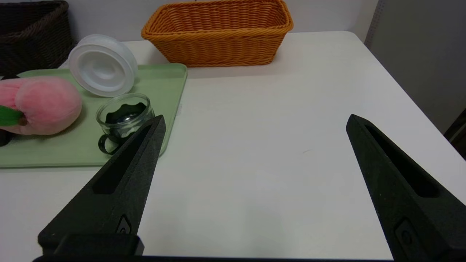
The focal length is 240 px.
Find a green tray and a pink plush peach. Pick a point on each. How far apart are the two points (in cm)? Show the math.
Green tray: at (68, 148), depth: about 35.4 cm
Pink plush peach: at (44, 96), depth: about 32.9 cm
Difference in the image plane: about 7.6 cm
Depth difference = 35.4 - 32.9 = 2.5 cm
Straight-line distance = sqrt(difference in the image plane^2 + depth difference^2) = sqrt(7.6^2 + 2.5^2) = 8.0 cm
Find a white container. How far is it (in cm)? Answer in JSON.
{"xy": [102, 63], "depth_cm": 40.8}
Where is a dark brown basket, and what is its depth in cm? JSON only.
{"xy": [38, 43], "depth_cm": 48.4}
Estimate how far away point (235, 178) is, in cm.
30.5
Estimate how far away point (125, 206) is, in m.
0.075
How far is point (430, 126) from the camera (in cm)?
35.0
